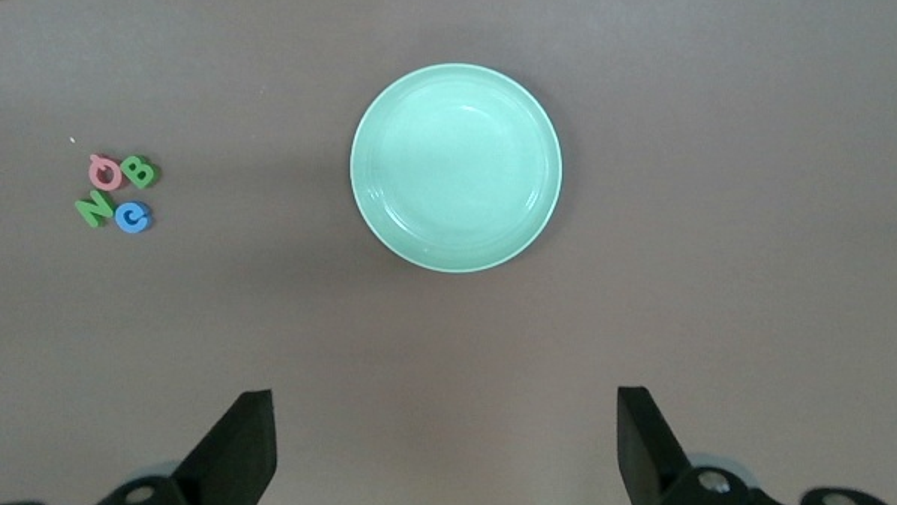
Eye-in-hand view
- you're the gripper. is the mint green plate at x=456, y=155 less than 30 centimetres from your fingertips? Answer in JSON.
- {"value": false}
